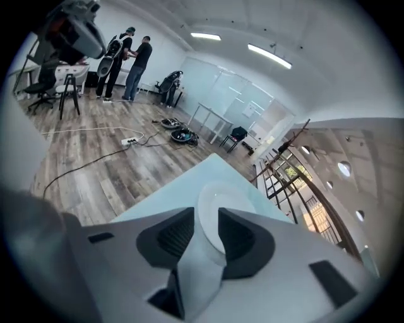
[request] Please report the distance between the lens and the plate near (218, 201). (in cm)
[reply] The distance from the camera to the plate near (218, 201) is 18.0 cm.
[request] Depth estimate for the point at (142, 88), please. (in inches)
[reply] The estimated depth of the point at (142, 88) from the camera is 118.4 in.
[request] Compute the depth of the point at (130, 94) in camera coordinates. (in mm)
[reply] From the viewpoint of this photo, the point at (130, 94) is 1892 mm away.
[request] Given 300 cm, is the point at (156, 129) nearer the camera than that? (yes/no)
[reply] yes
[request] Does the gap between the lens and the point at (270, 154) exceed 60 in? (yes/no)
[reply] yes
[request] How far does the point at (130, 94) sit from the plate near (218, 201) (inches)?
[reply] The vector from the plate near (218, 201) to the point at (130, 94) has a length of 129.6 in.
